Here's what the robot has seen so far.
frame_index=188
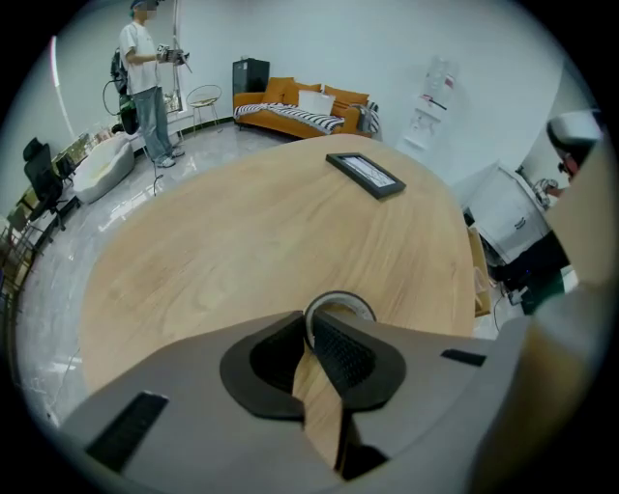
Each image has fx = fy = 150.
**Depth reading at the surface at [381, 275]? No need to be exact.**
0.15 m.

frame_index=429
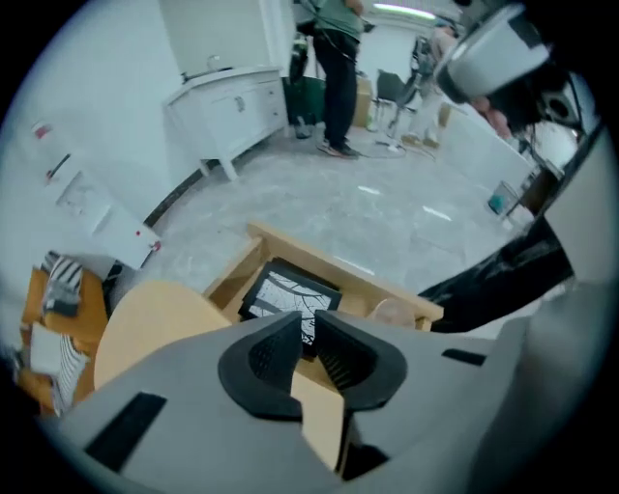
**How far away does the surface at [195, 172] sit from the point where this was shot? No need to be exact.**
1.12 m.

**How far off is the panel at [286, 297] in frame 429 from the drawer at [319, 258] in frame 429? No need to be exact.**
0.10 m.

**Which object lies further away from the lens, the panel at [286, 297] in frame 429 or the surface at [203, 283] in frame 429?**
The surface at [203, 283] in frame 429.

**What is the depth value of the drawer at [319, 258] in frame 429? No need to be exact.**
0.23 m.

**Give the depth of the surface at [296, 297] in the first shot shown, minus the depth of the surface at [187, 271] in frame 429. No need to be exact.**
-0.53 m.

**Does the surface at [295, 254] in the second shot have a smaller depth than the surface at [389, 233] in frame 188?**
No.

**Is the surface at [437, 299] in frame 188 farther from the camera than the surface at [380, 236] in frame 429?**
No.

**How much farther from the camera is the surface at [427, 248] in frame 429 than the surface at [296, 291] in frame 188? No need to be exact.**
0.53 m.

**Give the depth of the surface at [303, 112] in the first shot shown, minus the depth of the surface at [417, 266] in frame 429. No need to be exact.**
0.56 m.

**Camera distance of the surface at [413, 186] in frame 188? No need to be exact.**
0.31 m.

